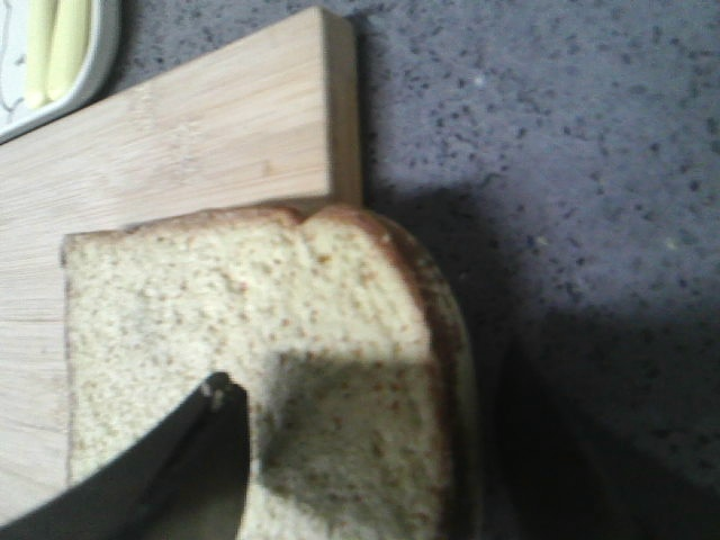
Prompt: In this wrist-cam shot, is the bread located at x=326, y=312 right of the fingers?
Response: no

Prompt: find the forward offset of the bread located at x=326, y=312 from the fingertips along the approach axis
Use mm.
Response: 19

